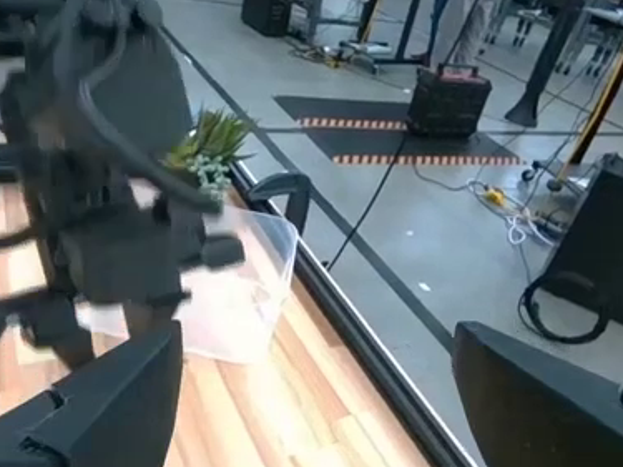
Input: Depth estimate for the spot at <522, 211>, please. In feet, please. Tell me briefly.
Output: Estimated at 9.5 feet.
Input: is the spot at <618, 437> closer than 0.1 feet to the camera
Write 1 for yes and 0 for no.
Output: 0
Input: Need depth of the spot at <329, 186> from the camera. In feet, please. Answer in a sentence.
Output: The camera is 8.8 feet from the spot at <329, 186>.
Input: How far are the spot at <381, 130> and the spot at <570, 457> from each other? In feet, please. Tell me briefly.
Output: Somewhere around 11.6 feet.
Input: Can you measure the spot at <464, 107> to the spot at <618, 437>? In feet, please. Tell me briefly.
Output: Approximately 12.2 feet.
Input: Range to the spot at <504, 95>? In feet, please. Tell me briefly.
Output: 14.6 feet from the camera.
